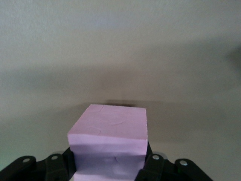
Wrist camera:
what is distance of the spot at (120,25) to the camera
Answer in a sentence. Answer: By my estimate, the spot at (120,25) is 15.3 cm from the camera.
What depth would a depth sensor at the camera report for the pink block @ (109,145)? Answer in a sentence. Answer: The distance from the camera to the pink block @ (109,145) is 11.2 cm.
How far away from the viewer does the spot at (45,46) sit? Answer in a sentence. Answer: The spot at (45,46) is at a depth of 16.3 cm.
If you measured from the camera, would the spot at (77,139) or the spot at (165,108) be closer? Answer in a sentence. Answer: Comparing the spot at (77,139) and the spot at (165,108), the smaller distance from the camera belongs to the spot at (77,139).
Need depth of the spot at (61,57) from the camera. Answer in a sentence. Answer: The spot at (61,57) is at a depth of 16.7 cm.
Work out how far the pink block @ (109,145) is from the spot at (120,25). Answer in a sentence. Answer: The distance separating the pink block @ (109,145) and the spot at (120,25) is roughly 11.9 cm.
